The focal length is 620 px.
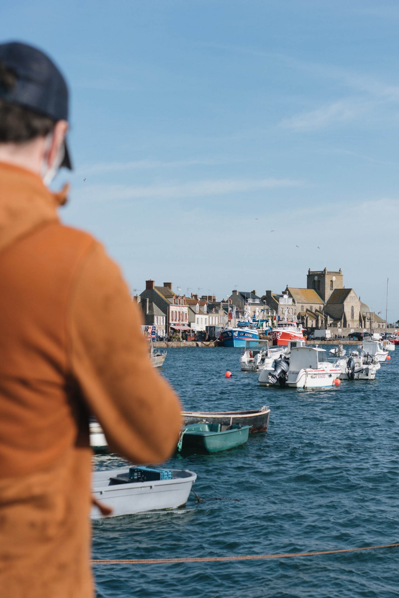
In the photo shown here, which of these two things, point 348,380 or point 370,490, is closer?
point 370,490

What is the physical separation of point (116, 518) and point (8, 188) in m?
17.4

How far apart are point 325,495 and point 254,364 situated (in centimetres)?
5064

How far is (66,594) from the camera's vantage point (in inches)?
64.0

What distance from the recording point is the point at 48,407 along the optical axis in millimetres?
1477

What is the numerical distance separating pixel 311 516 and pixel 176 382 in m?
43.1

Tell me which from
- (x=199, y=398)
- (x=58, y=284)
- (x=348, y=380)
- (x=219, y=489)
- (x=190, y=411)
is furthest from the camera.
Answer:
(x=348, y=380)

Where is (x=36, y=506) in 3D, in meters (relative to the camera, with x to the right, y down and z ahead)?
(-0.39, 0.50, 1.51)

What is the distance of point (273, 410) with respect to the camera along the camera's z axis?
42.1 metres

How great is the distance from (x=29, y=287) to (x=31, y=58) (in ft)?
2.11

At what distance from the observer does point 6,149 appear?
5.28 ft

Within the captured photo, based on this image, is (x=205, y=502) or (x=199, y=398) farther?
(x=199, y=398)

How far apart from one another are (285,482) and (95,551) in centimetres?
925

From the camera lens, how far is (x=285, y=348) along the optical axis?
73750 millimetres

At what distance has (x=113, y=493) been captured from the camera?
17.2 m

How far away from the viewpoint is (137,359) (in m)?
1.54

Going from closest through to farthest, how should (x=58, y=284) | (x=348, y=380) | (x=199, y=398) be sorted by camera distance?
(x=58, y=284) < (x=199, y=398) < (x=348, y=380)

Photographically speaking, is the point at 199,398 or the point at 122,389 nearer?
the point at 122,389

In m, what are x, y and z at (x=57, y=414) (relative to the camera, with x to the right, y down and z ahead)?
(-0.34, 0.28, 1.50)

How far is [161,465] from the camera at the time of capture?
970 inches

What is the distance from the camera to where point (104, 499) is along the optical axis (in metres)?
16.9

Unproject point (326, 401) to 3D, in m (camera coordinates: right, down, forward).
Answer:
(9.61, 7.80, 47.68)

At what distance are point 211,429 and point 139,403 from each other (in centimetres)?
2809
